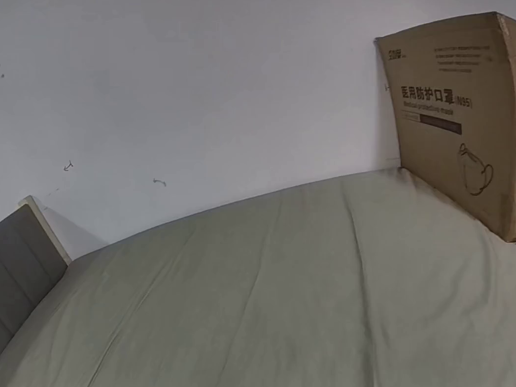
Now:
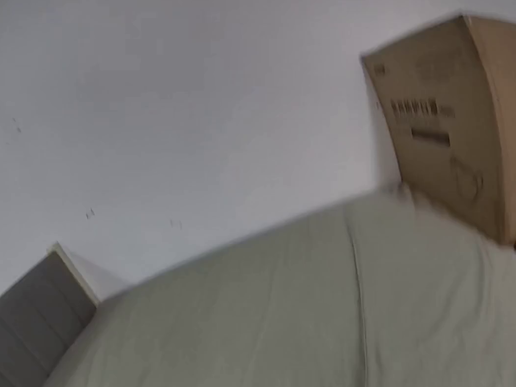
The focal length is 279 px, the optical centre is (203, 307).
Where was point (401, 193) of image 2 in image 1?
[400, 176]
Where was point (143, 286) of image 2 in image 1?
[119, 246]
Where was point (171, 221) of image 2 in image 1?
[156, 179]
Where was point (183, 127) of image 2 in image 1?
[180, 82]
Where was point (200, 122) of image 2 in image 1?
[200, 78]
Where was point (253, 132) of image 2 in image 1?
[254, 95]
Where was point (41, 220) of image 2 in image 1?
[16, 171]
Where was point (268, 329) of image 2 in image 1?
[259, 294]
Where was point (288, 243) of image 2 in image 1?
[279, 211]
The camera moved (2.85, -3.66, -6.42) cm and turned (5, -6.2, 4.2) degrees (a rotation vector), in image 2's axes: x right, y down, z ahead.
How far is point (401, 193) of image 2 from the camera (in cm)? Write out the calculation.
Match in image 1: (400, 176)
Lens distortion: too large to triangulate
Depth by eye ≈ 77.1 cm
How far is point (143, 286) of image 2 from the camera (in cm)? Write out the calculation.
Match in image 1: (119, 246)
Lens distortion: small
With the camera's turn undone = (119, 246) rotated by (-5, 6.2, -4.2) degrees = (149, 277)
Shift in y = 277 − 286 = -9 px, too small to triangulate
Depth by eye ≈ 123.4 cm
